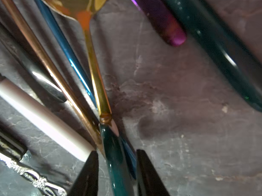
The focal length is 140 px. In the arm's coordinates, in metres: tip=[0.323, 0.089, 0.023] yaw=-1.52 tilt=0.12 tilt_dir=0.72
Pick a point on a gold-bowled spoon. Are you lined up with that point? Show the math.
Gold-bowled spoon: pixel (97, 76)
Spot straight below the gripper: (117, 159)
Error right in the image ≈ -0.012 m
Error up in the image ≈ 0.054 m
Image right, in the arm's axes = (cos(yaw), sin(yaw)) = (cos(-1.52), sin(-1.52)) = (0.051, -0.999)
Image up, in the arm's axes = (-sin(yaw), cos(yaw)) = (0.999, 0.051)
Move = error right · image right + error up · image up = -0.012 · (0.051, -0.999) + 0.054 · (0.999, 0.051) = (0.053, 0.015) m
New position = tip + move = (0.323, 0.089) + (0.053, 0.015) = (0.376, 0.104) m
Distance to move = √(0.053² + 0.015²) = 0.055 m
Lined up (within 0.02 m)? 0.055 ≥ 0.02, so no
